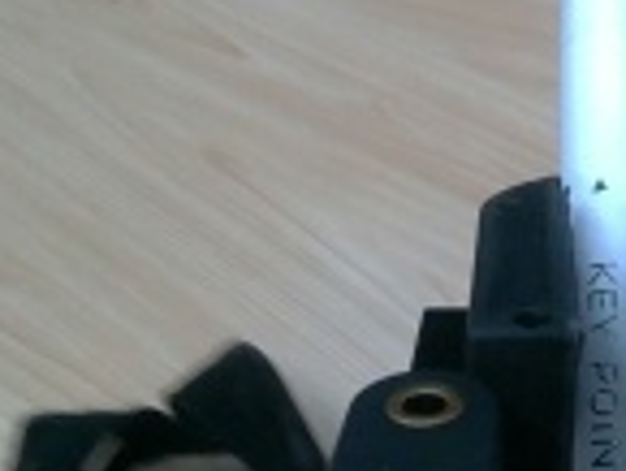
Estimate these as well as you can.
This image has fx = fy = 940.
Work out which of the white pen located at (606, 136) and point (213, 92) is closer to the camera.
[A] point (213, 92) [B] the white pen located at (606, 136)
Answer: B
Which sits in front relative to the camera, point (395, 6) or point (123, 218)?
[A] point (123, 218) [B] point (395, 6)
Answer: A
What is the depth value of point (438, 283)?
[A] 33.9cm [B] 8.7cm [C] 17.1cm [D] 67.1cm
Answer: A
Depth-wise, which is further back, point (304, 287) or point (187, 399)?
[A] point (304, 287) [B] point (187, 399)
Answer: A
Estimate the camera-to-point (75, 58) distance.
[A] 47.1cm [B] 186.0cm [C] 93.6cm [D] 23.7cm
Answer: A
